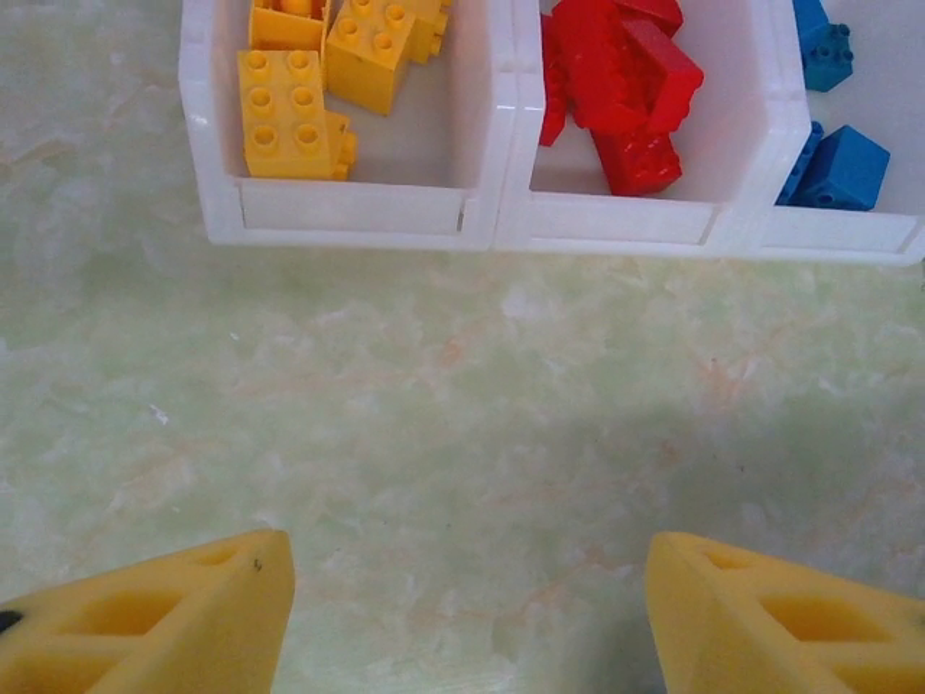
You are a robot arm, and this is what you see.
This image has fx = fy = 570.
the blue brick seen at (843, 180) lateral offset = right 19.8 centimeters
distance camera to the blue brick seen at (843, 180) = 30.1 centimeters
